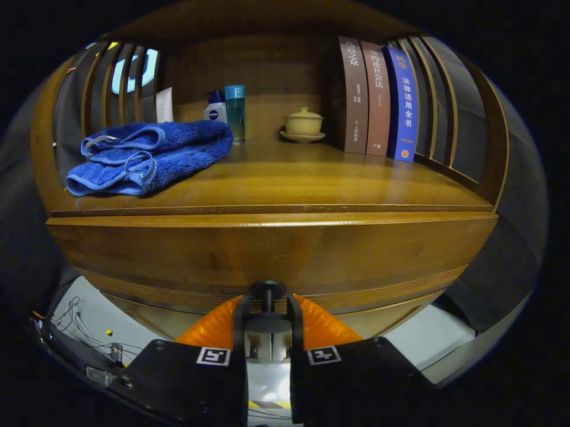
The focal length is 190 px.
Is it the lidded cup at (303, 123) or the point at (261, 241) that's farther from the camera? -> The lidded cup at (303, 123) is further away.
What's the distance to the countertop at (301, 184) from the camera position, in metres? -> Looks like 0.144 metres.
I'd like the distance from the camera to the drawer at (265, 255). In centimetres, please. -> Its depth is about 11.0 centimetres.
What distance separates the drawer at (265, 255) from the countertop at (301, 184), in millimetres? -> 67 millimetres
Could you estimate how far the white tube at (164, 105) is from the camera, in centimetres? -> Its depth is about 27.3 centimetres.
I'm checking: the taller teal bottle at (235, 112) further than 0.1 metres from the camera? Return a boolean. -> True
